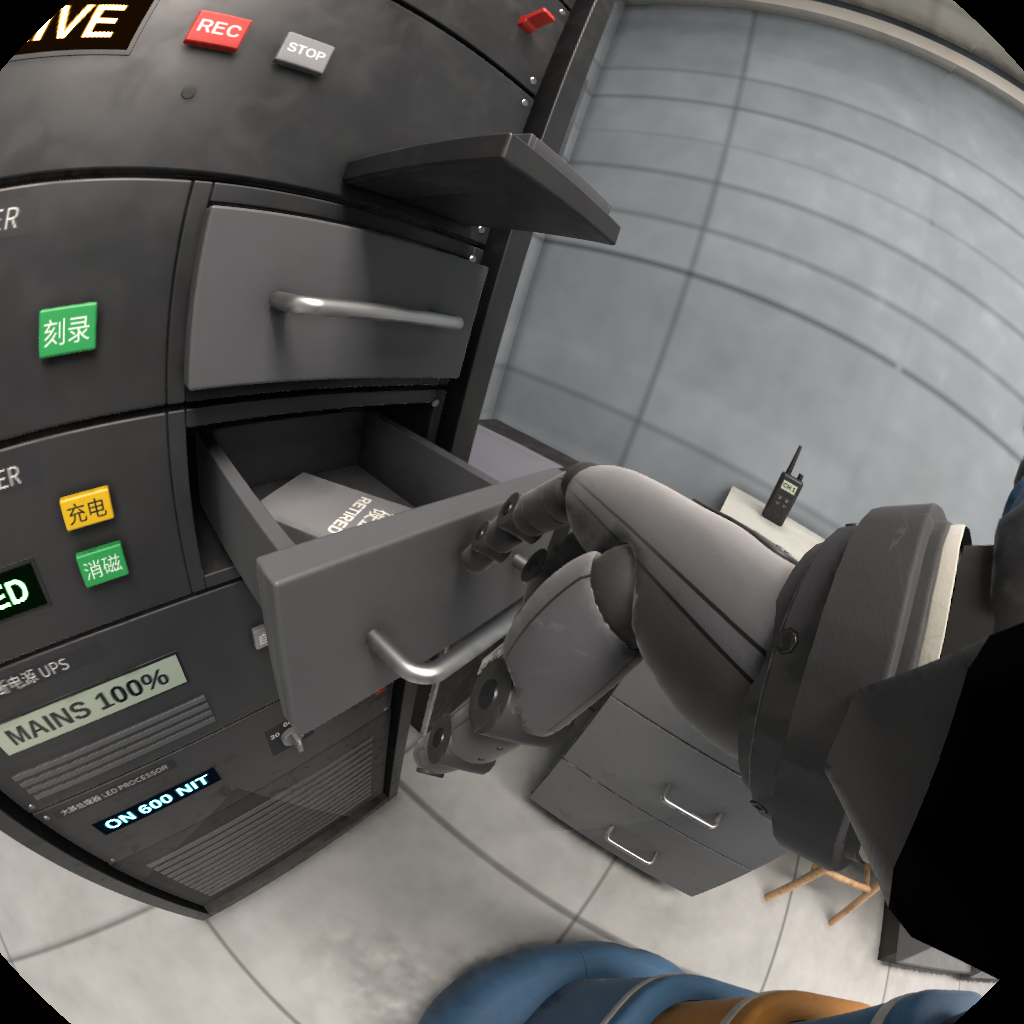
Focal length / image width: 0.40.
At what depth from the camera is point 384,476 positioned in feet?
1.205

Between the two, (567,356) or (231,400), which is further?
(567,356)

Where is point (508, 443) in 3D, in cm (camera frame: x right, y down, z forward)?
(-0.9, -17.4, 102.6)

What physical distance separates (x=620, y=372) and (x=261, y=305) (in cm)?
104.7

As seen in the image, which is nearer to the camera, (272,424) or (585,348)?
(272,424)

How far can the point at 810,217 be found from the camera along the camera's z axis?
64.1cm

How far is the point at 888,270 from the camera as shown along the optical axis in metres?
0.563

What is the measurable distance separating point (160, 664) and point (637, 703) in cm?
61.2

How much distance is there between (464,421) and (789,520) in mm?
906

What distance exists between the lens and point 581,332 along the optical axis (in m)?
1.112

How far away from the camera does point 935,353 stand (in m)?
0.547

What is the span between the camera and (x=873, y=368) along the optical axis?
669 mm

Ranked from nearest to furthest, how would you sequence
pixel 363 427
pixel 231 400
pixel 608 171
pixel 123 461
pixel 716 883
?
pixel 123 461 → pixel 231 400 → pixel 363 427 → pixel 716 883 → pixel 608 171

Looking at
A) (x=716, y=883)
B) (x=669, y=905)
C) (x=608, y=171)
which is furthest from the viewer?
(x=608, y=171)

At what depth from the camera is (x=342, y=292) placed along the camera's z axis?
0.206 metres

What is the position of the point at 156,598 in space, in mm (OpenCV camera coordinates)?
(-247, 60, 203)

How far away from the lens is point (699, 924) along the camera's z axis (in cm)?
55.6

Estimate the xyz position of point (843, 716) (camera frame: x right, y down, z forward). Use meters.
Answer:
(0.039, 0.024, 0.032)

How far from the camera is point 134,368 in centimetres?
14.0

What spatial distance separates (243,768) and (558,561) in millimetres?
475

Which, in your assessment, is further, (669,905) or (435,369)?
(669,905)

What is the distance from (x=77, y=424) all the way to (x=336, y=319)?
17.0 cm

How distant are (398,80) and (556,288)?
107.3cm
